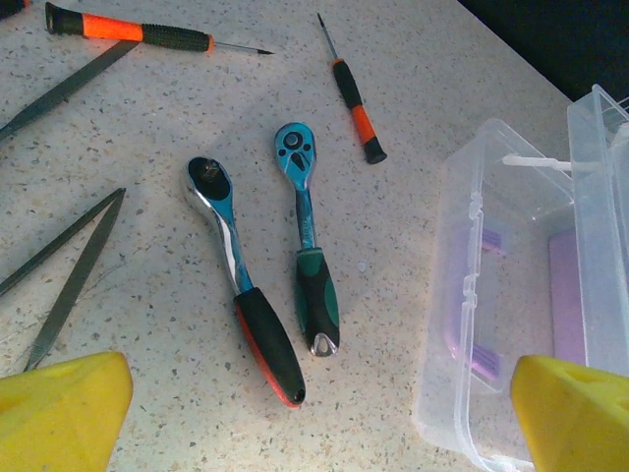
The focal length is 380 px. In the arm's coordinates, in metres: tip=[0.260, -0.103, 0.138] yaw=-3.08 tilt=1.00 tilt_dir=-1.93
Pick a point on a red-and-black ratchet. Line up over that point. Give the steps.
Red-and-black ratchet: pixel (206, 179)
Spot straight below the gripper: (187, 385)
Gap right in the picture: about -0.008 m (as if seen from straight overhead; perspective puts the point's pixel right of the landing spot)
Gap up in the picture: about 0.108 m
Picture right, in the arm's axes = (cos(yaw), sin(yaw)) = (cos(-3.08), sin(-3.08)) = (-0.998, -0.062)
Picture up, in the arm's axes = (-sin(yaw), cos(yaw)) = (0.062, -0.998)
Move = gap right * picture right + gap up * picture up = -0.008 * (-0.998, -0.062) + 0.108 * (0.062, -0.998) = (0.015, -0.107) m
New position = tip + move = (0.260, -0.103) + (0.015, -0.107) = (0.275, -0.210) m
Distance to move = sqrt(0.015^2 + (-0.107)^2) = 0.108 m
Already lined up (within 0.02 m)? 0.108 >= 0.02, so no
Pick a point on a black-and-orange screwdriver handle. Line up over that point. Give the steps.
Black-and-orange screwdriver handle: pixel (344, 78)
Spot straight below the gripper: (187, 385)
Gap right in the picture: about 0.092 m
Gap up in the picture: about 0.239 m
Picture right, in the arm's axes = (cos(yaw), sin(yaw)) = (cos(-3.08), sin(-3.08)) = (-0.998, -0.062)
Picture up, in the arm's axes = (-sin(yaw), cos(yaw)) = (0.062, -0.998)
Move = gap right * picture right + gap up * picture up = 0.092 * (-0.998, -0.062) + 0.239 * (0.062, -0.998) = (-0.077, -0.244) m
New position = tip + move = (0.260, -0.103) + (-0.077, -0.244) = (0.183, -0.347) m
Distance to move = sqrt((-0.077)^2 + (-0.244)^2) = 0.256 m
Already lined up (within 0.02 m)? 0.256 >= 0.02, so no
